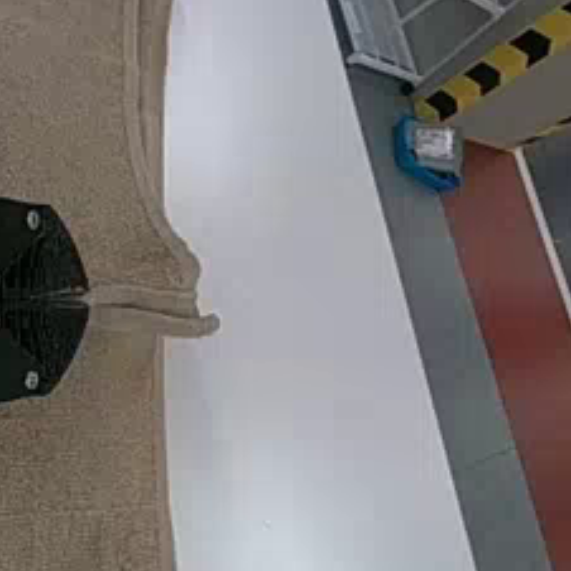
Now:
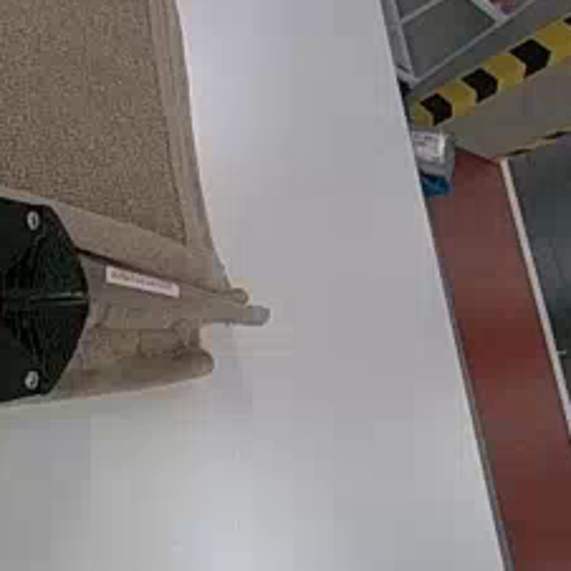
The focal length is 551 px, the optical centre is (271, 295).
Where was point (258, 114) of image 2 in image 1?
[216, 157]
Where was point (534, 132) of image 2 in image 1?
[544, 120]
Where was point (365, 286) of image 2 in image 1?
[322, 299]
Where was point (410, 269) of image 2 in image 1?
[369, 279]
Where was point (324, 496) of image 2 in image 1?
[284, 485]
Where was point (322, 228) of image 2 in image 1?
[279, 251]
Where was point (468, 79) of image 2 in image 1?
[471, 74]
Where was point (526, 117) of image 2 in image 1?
[534, 105]
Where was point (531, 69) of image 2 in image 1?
[533, 58]
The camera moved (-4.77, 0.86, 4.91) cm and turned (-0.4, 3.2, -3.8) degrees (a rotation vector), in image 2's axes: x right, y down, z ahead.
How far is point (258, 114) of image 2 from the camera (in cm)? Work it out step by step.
In image 1: (216, 157)
Lens distortion: small
Without the rotation = (216, 157) rotated by (0.4, -3.2, 3.8) degrees = (194, 148)
Parallax in x = 194 - 258 = -64 px
Pixels from centre = 194 - 271 = -77 px
Depth = (focal length * move right - pixels from centre * move ahead) / parallax = (551 * (-4.77) - (-77) * 4.91) / (-64) = (-2628.27 - (-378.07)) / (-64) = -2250.2 / (-64) = 35.2 cm
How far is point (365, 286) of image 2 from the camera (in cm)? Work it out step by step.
In image 1: (322, 299)
Lens distortion: small
Without the rotation = (322, 299) rotated by (0.4, -3.2, 3.8) degrees = (291, 297)
Parallax in x = 291 - 365 = -74 px
Pixels from centre = 291 - 271 = 20 px
Depth = (focal length * move right - pixels from centre * move ahead) / parallax = (551 * (-4.77) - 20 * 4.91) / (-74) = (-2628.27 - 98.2) / (-74) = -2726.47 / (-74) = 36.8 cm
